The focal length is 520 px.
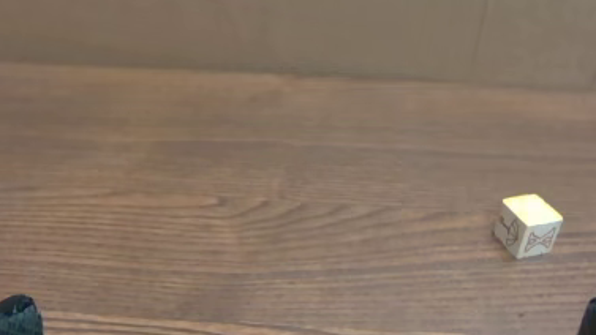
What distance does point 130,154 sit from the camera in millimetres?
460

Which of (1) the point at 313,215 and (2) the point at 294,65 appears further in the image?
(2) the point at 294,65

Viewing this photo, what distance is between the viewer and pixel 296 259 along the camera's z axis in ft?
1.152

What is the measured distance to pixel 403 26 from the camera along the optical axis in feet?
1.903

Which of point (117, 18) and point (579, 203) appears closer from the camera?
point (579, 203)

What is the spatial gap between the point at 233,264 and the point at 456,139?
259 mm

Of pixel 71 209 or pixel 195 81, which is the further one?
pixel 195 81

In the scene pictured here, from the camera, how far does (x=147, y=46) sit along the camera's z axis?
0.620 metres

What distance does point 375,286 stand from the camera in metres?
0.331

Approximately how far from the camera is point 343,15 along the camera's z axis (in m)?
0.579

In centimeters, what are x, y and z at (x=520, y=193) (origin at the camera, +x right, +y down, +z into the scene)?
(18.2, 2.1, 41.8)

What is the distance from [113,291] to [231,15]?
36.9 cm

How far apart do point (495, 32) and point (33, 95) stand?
1.703 feet

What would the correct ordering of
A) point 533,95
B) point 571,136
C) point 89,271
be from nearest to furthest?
point 89,271
point 571,136
point 533,95

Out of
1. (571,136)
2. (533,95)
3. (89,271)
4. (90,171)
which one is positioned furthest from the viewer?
(533,95)

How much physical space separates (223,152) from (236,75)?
17.4 centimetres

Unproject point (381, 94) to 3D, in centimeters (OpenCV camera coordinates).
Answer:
(9.4, -8.3, 57.4)

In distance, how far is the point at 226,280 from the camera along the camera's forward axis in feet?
1.099

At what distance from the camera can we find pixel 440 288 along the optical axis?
331 mm

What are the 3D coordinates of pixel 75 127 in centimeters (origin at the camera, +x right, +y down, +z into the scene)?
(-21.6, -3.9, 49.7)

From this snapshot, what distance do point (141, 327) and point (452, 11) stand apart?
1.509 feet

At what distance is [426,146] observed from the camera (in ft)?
1.570

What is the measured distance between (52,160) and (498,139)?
0.410m
